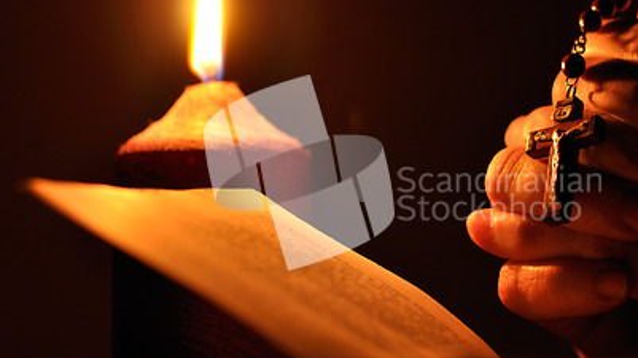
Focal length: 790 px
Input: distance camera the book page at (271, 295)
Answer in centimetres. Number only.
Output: 19.1
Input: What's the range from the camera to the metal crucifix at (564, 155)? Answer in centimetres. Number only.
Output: 26.2
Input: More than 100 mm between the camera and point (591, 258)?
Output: Yep.
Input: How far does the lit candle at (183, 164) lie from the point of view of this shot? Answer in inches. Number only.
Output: 9.3
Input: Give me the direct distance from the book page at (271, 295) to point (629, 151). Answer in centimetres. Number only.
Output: 14.7
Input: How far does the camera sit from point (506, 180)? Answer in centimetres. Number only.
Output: 29.5
